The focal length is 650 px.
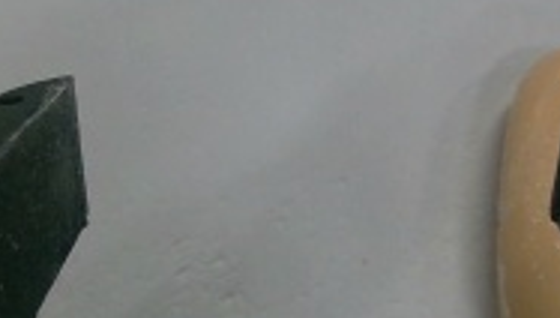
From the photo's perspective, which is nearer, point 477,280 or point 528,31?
point 477,280

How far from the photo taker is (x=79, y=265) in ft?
0.50

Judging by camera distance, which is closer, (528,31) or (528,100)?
(528,100)

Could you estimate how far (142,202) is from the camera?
159 mm

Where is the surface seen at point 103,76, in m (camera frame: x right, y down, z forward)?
(-0.047, -0.022, 0.172)

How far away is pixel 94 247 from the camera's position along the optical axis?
153 millimetres

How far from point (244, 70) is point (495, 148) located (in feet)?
0.24

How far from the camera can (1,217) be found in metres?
0.08

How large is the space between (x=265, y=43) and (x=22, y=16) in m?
0.07

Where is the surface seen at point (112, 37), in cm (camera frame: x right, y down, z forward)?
(-4.6, -3.4, 17.7)

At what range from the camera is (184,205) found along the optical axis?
160 millimetres

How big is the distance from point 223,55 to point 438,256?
0.08 meters

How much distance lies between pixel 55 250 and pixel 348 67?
10.9cm

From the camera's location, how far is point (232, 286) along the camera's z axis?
0.502 ft

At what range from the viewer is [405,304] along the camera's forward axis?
0.16 metres

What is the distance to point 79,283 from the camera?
14.9 centimetres

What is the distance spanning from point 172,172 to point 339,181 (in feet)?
0.14

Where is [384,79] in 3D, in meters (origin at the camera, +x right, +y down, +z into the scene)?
(0.029, -0.022, 0.182)

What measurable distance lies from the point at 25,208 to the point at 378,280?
0.10 meters

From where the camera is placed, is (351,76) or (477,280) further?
(351,76)

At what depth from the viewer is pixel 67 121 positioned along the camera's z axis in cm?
10.0
